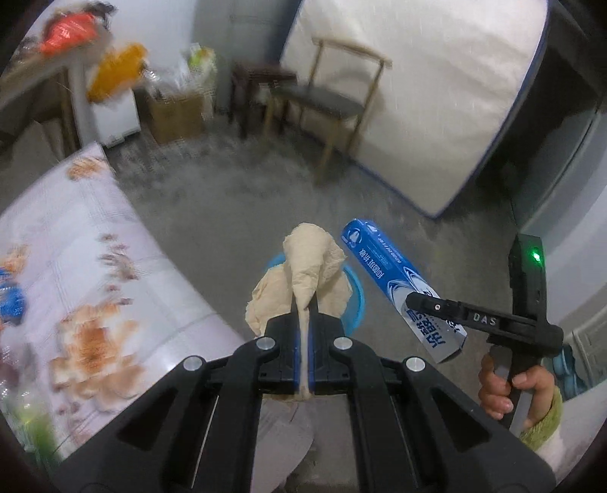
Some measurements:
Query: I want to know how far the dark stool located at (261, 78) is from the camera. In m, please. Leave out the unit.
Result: 1.011
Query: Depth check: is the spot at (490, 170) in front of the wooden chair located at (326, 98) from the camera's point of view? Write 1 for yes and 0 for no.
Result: 0
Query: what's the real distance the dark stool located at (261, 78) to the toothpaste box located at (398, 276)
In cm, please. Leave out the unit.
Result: 123.5
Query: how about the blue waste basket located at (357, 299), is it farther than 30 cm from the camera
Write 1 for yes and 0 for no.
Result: 1
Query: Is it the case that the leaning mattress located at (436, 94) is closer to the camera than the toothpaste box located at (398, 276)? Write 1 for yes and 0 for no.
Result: 0
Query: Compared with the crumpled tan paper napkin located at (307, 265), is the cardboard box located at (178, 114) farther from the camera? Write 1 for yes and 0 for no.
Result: 1
